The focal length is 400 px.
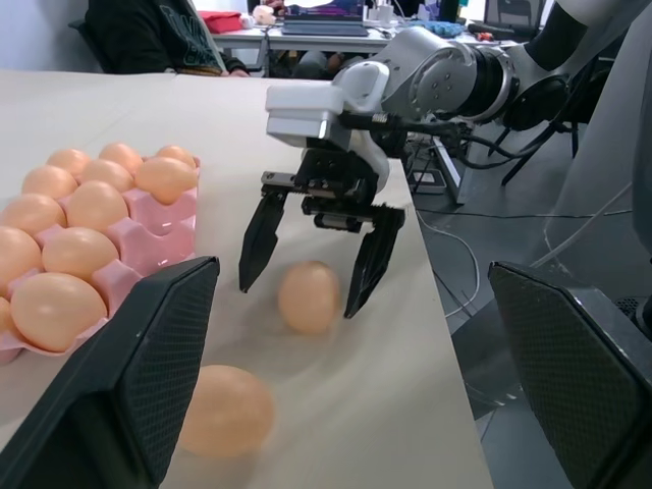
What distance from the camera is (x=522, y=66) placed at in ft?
1.086

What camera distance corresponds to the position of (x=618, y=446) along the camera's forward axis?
6.1cm

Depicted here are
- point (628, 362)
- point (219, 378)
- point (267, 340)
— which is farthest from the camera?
point (267, 340)

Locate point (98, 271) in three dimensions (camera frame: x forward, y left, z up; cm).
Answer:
(23.8, 13.6, -1.5)

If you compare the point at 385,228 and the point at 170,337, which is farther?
the point at 385,228

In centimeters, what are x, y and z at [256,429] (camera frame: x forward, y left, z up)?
(17.5, 3.1, -8.1)

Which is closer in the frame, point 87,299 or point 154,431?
point 154,431

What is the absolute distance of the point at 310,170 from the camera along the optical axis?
261mm

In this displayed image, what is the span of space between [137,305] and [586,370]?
77 mm

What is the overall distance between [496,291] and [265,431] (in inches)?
4.97

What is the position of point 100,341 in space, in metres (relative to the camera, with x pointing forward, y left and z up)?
(0.062, 0.035, -0.015)

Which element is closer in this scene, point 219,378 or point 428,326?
point 219,378

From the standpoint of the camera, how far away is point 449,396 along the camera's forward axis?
0.739 feet

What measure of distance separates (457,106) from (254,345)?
0.244m

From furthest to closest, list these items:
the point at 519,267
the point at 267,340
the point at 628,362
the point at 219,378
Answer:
the point at 267,340, the point at 219,378, the point at 519,267, the point at 628,362

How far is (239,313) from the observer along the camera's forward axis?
0.904 ft

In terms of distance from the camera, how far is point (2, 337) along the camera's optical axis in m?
0.213

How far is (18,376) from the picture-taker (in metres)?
0.227

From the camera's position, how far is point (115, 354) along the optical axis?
0.060 metres

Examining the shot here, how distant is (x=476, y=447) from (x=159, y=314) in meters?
0.192

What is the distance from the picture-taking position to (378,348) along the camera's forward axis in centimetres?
25.4

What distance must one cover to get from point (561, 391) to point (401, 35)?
0.972 ft
